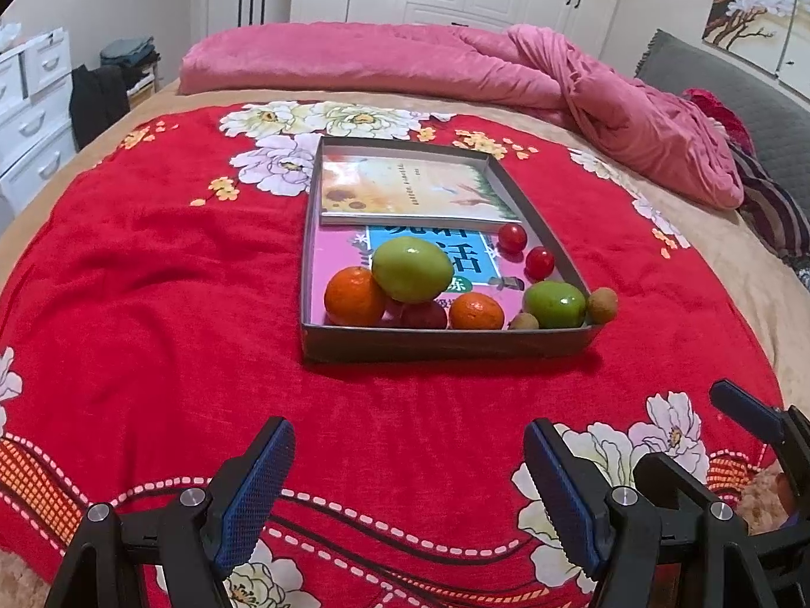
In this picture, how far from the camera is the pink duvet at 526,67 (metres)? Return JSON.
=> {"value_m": 0.710}
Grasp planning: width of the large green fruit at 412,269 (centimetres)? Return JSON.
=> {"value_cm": 4.3}
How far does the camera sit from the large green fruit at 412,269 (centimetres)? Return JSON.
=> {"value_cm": 21.3}
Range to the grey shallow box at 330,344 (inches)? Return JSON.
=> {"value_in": 8.6}
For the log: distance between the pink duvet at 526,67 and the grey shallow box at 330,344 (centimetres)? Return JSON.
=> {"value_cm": 88.6}
